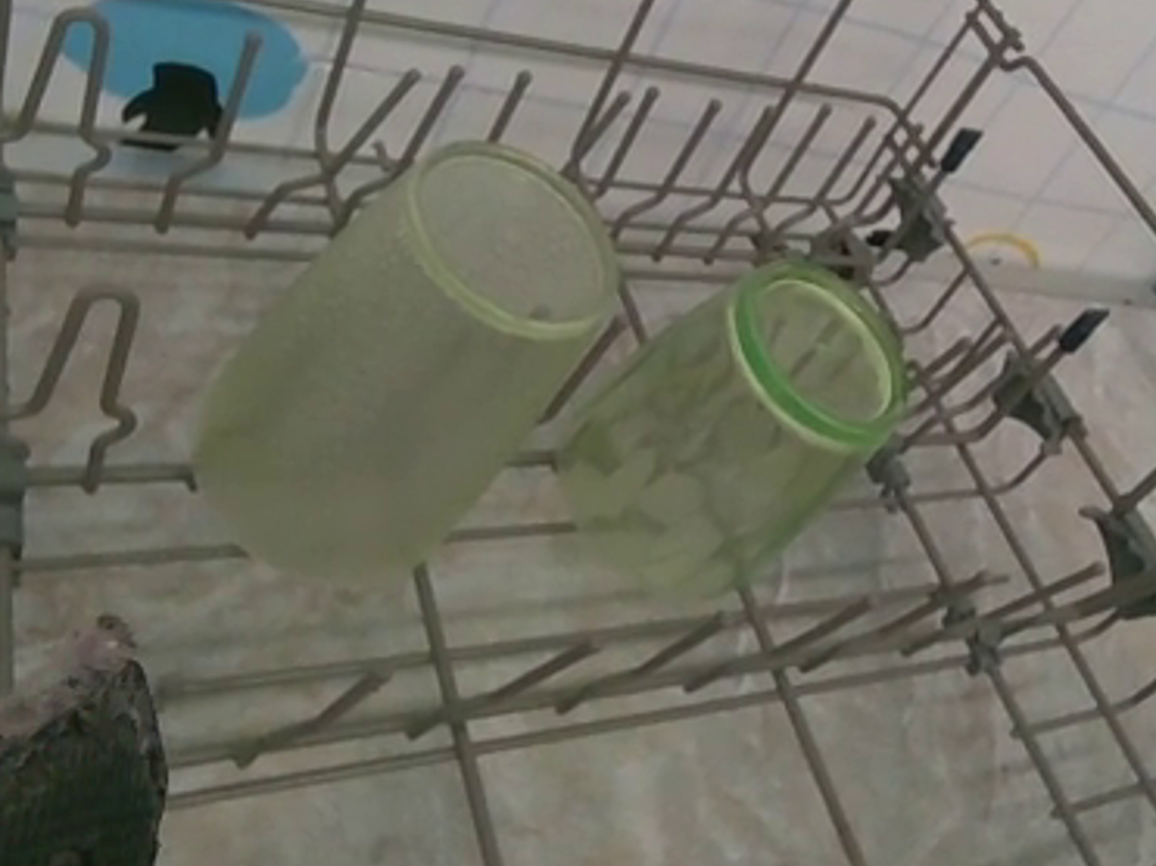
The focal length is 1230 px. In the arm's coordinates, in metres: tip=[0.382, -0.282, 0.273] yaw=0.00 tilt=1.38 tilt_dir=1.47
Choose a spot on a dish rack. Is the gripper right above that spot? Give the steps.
Dish rack: pixel (1, 294)
Where the gripper would land: below the picture
Error right in the picture ≈ -0.134 m
Error up in the picture ≈ 0.225 m
Picture right, in the arm's axes = (cos(yaw), sin(yaw)) = (cos(0.00), sin(0.00)) = (1.000, 0.000)
Picture up, in the arm's axes = (-sin(yaw), cos(yaw)) = (0.000, 1.000)
Move = error right · picture right + error up · picture up = -0.134 · (1.000, 0.000) + 0.225 · (0.000, 1.000) = (-0.134, 0.225) m
New position = tip + move = (0.382, -0.282) + (-0.134, 0.225) = (0.248, -0.057) m
Length of the move = √((-0.134)² + 0.225²) = 0.262 m
Lined up (within 0.02 m)? 0.262 ≥ 0.02, so no
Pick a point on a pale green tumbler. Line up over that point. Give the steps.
Pale green tumbler: pixel (749, 412)
Where the gripper would land: below the picture
Error right in the picture ≈ 0.071 m
Error up in the picture ≈ 0.191 m
Picture right, in the arm's axes = (cos(yaw), sin(yaw)) = (cos(0.00), sin(0.00)) = (1.000, 0.000)
Picture up, in the arm's axes = (-sin(yaw), cos(yaw)) = (0.000, 1.000)
Move = error right · picture right + error up · picture up = 0.071 · (1.000, 0.000) + 0.191 · (0.000, 1.000) = (0.071, 0.191) m
New position = tip + move = (0.382, -0.282) + (0.071, 0.191) = (0.453, -0.091) m
Length of the move = √(0.071² + 0.191²) = 0.204 m
Lined up to begin with (within 0.02 m)? 0.204 ≥ 0.02, so no
